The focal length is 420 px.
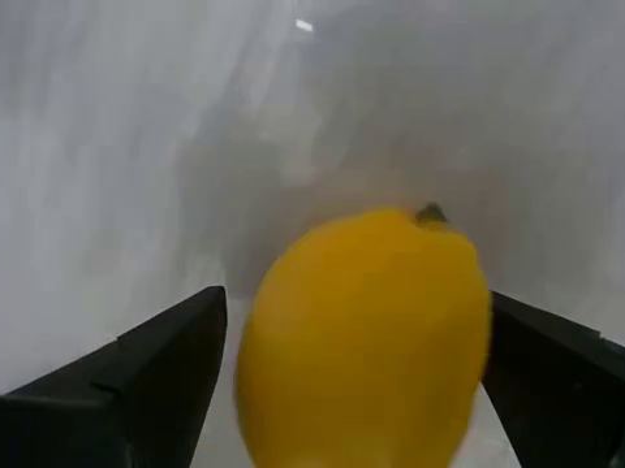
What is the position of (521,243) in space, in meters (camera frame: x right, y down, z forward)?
(0.051, 0.002, 0.103)

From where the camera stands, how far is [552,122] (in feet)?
0.30

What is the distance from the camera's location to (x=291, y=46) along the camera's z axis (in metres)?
0.09

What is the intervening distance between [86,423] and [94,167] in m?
0.07

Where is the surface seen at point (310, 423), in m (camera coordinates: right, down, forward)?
(0.000, 0.034, 0.076)

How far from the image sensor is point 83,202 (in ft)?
0.36

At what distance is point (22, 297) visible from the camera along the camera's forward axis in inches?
4.91

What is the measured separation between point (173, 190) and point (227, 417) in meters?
0.07

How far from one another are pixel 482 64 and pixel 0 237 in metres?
0.13

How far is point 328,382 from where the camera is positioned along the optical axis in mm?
76

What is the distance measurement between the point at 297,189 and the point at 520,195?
0.171 ft

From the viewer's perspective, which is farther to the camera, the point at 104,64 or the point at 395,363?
the point at 104,64

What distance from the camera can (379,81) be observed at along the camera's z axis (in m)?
0.09

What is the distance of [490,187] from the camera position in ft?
0.32

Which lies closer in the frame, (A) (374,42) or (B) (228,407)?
(A) (374,42)

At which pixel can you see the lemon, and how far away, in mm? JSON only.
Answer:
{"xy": [365, 341], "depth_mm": 75}

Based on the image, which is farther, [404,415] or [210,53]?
[210,53]

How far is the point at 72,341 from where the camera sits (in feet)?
0.42
